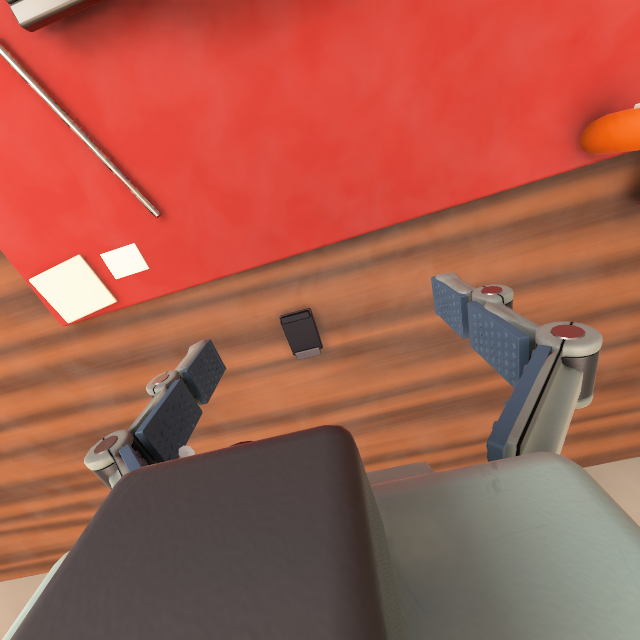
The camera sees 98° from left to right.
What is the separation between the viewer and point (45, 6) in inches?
6.48

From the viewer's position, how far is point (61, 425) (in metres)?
0.343

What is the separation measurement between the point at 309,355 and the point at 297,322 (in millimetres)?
41

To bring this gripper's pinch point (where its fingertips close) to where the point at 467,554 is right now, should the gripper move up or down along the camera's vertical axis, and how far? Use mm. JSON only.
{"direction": "down", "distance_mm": 26}

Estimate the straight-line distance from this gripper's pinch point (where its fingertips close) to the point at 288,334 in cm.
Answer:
11.9

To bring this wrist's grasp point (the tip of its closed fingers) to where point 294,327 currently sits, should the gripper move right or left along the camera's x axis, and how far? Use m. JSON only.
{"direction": "left", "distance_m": 0.027}

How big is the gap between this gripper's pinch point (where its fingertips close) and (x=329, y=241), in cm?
10.3

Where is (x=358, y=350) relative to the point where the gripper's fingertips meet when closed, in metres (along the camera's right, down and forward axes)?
(0.041, 0.030, 0.131)

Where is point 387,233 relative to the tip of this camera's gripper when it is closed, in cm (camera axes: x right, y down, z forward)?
(6.0, -8.2, 7.7)

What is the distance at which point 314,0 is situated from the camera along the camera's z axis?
0.178 m

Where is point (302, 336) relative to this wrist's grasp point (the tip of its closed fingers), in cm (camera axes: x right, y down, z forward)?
(-1.9, 1.3, 11.5)

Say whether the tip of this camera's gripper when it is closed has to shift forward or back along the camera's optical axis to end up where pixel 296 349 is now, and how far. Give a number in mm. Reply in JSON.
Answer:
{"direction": "forward", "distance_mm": 122}

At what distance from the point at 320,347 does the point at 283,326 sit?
4.6cm

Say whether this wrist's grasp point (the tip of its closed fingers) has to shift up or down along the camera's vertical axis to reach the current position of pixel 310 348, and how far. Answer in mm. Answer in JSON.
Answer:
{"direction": "down", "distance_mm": 27}

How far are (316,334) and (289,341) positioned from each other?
0.029 m

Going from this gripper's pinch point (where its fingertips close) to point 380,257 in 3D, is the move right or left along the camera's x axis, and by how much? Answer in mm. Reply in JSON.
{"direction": "right", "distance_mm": 56}

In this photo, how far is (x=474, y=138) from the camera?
21.3 centimetres

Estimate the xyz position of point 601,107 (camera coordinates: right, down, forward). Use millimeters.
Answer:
(210, -159, 206)

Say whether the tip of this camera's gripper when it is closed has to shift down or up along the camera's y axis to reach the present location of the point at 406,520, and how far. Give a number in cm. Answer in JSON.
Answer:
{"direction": "down", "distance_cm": 2.5}

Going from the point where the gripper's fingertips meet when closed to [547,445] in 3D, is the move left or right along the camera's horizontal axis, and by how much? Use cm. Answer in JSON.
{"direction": "right", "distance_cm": 5.4}
